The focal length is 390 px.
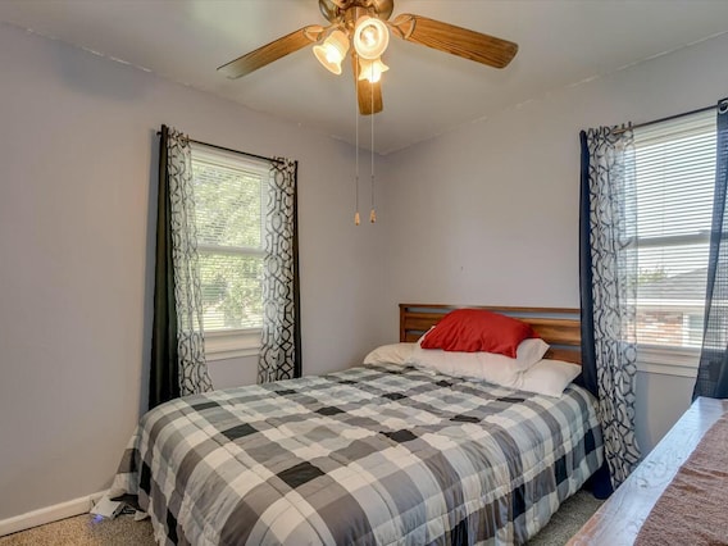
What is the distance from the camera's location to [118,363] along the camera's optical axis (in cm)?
239

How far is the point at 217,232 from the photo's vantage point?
279cm

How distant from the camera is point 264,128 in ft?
9.96

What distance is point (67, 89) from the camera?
7.46 feet

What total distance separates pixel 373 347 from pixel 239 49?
2.63 metres

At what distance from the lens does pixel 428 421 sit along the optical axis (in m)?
1.79

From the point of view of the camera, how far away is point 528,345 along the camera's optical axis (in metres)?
2.51

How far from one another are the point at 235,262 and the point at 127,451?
132 centimetres

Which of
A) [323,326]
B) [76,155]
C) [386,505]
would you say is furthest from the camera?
[323,326]

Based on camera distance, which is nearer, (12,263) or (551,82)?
(12,263)

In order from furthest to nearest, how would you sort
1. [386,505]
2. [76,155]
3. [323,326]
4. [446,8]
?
[323,326] > [76,155] > [446,8] > [386,505]

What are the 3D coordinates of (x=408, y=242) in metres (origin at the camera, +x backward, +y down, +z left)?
(-3.67, -0.29, -0.42)

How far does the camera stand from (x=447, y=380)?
8.33 feet

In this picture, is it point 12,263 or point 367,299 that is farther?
point 367,299

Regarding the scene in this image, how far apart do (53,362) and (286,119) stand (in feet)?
7.36

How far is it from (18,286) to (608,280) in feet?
10.8

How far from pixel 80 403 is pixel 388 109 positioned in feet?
9.09

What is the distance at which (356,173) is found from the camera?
366cm

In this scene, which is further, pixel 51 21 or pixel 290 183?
pixel 290 183

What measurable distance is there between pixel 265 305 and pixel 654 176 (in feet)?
8.81

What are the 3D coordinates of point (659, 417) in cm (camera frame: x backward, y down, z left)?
(-217, 83, -170)

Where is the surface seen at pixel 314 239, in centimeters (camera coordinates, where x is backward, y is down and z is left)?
(-332, -29, 41)

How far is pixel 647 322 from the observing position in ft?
7.29
